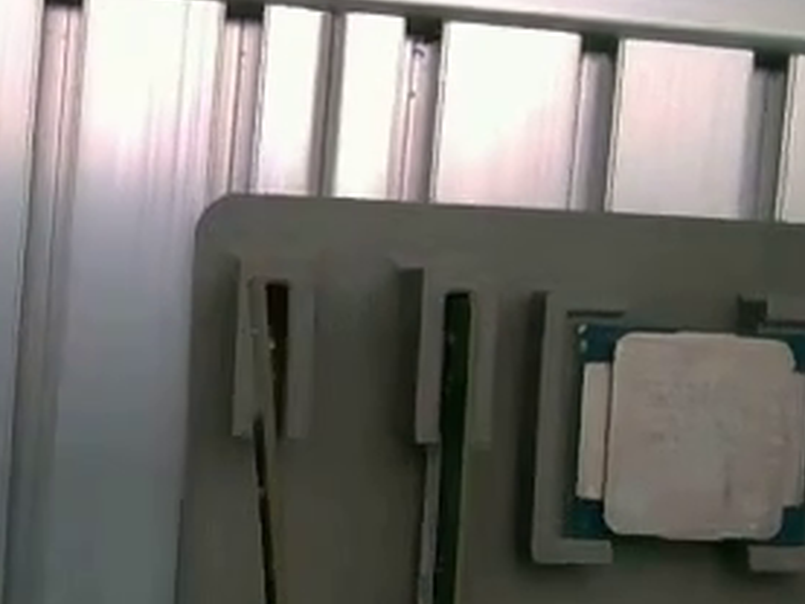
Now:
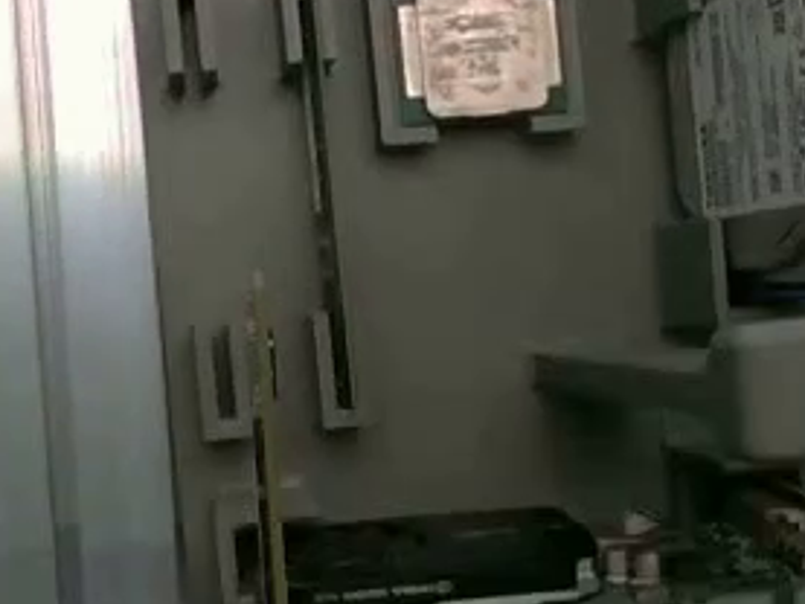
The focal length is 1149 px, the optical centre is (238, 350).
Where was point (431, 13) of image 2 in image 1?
[633, 380]
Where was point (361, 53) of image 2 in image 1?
[520, 413]
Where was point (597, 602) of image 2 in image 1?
out of view
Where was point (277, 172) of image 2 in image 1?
[371, 562]
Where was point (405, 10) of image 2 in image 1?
[595, 369]
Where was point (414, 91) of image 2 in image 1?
[588, 490]
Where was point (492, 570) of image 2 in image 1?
out of view
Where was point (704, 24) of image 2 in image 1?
out of view
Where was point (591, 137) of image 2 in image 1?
out of view
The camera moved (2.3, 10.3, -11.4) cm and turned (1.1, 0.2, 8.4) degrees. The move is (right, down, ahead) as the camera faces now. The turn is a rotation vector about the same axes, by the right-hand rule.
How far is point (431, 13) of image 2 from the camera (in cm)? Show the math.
In image 1: (633, 380)
Lens distortion: small
Without the rotation = (633, 380) rotated by (-1.1, -0.2, -8.4) degrees = (630, 344)
Shift in y = 344 − 13 = 331 px
Pixels from centre = 344 − 350 = -6 px
Depth = (focal length × move down − pixels from centre × move ahead) ÷ shift = (1149 × 10.3 − (-6) × (-11.4)) ÷ 331 = (11834.7 − 68.4) ÷ 331 = 11766.3 ÷ 331 = 35.5 cm
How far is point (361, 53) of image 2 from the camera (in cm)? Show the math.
In image 1: (520, 413)
Lens distortion: small
Without the rotation = (520, 413) rotated by (-1.1, -0.2, -8.4) degrees = (524, 393)
Shift in y = 393 − 53 = 340 px
Pixels from centre = 393 − 350 = 43 px
Depth = (focal length × move down − pixels from centre × move ahead) ÷ shift = (1149 × 10.3 − 43 × (-11.4)) ÷ 340 = (11834.7 − (-490.2)) ÷ 340 = 12324.9 ÷ 340 = 36.2 cm
